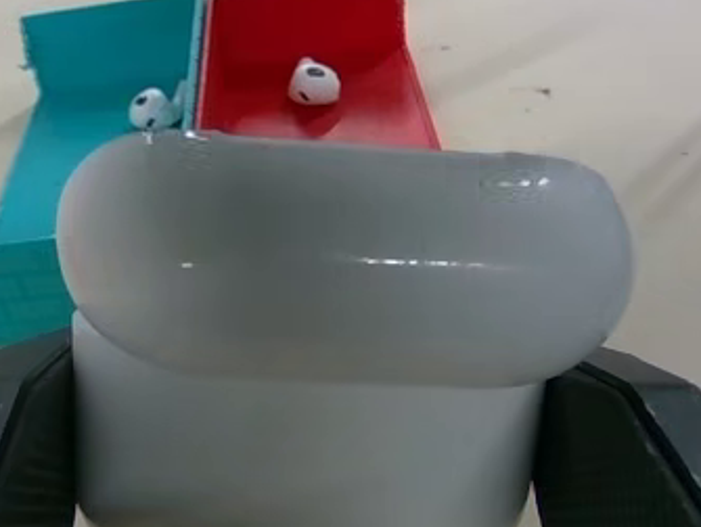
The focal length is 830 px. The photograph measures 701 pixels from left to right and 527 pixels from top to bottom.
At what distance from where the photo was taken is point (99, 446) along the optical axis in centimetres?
8.2

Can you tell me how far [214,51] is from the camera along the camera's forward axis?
337 mm

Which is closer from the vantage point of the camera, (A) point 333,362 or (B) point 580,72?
(A) point 333,362

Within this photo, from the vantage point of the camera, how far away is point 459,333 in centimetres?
7.6

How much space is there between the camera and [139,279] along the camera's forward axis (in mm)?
72

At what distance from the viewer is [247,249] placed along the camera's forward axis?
73 millimetres

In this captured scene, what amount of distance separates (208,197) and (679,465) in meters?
0.046

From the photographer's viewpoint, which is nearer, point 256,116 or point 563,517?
point 563,517

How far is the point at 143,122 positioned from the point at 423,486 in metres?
0.274

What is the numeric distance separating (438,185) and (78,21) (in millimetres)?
321

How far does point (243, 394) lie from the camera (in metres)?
0.080

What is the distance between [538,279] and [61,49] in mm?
336

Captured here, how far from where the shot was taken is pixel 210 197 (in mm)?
74

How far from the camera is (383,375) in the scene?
7.9 centimetres

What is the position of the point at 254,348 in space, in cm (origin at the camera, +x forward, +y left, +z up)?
(7.5, 0.9, -0.8)

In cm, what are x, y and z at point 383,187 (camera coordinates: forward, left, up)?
(7.7, -0.3, 0.7)

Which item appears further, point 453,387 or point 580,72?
point 580,72

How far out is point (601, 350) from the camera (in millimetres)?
93

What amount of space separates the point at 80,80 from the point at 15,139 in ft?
0.133

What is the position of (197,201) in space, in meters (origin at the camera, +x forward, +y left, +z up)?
(0.074, 0.014, 0.006)
